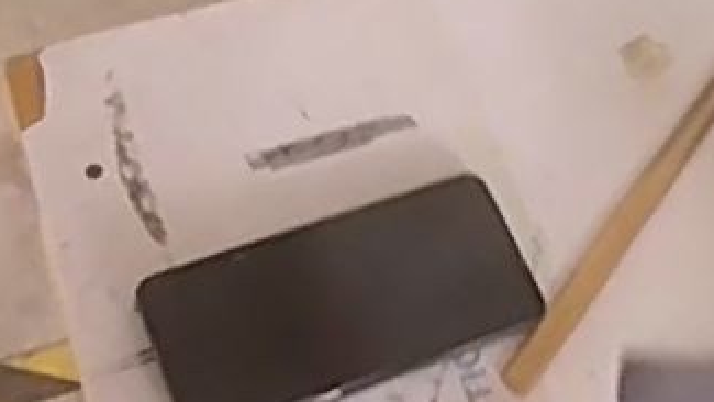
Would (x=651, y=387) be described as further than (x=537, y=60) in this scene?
No

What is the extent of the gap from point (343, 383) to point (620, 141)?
7.13 inches

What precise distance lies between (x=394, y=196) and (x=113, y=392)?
153 millimetres

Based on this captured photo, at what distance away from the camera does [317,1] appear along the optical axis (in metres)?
0.64

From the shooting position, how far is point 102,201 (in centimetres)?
58.9

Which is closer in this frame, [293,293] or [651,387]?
[651,387]

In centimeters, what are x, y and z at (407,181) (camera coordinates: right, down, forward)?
(2.3, -0.9, 59.7)

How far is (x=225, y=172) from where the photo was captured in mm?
602

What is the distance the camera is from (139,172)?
1.959ft

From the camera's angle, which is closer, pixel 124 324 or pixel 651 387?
pixel 651 387

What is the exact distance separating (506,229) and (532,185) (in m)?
0.03

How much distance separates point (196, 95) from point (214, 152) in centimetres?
3.1

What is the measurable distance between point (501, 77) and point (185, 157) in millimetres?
158

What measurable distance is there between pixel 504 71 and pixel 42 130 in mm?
222

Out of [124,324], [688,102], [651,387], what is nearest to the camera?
[651,387]

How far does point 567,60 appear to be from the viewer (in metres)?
0.64

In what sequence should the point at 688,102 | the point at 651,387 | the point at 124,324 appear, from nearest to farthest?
1. the point at 651,387
2. the point at 124,324
3. the point at 688,102

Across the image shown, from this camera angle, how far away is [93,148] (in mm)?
596

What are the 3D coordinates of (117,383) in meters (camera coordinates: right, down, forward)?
(-0.102, 0.077, 0.549)

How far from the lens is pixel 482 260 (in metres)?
0.58

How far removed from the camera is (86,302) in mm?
564

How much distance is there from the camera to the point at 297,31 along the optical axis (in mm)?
627

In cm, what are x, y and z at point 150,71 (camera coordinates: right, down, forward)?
(-9.9, -6.2, 61.8)
